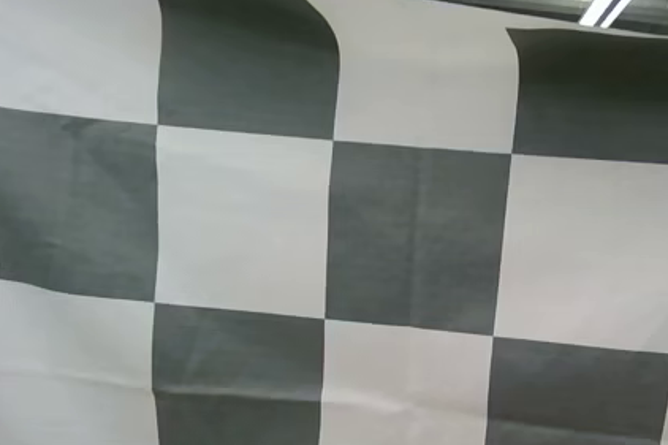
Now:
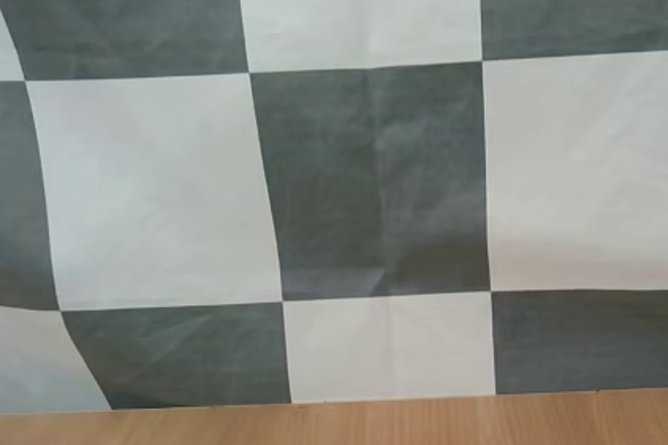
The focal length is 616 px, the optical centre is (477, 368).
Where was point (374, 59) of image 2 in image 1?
out of view
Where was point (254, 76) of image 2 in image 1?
out of view
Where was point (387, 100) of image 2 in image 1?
out of view
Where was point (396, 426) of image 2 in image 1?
out of view
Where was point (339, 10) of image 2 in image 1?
out of view
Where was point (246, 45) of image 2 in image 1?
out of view
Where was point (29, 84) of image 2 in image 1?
out of view
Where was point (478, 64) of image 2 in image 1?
out of view
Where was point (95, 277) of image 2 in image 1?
out of view
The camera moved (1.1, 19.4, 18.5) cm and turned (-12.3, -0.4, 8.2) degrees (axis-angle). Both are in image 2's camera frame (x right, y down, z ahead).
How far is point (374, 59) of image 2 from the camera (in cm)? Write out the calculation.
In image 1: out of view, so can't triangulate
Estimated depth ≈ 39.2 cm
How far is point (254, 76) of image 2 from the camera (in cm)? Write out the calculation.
In image 1: out of view, so can't triangulate
Estimated depth ≈ 39.7 cm
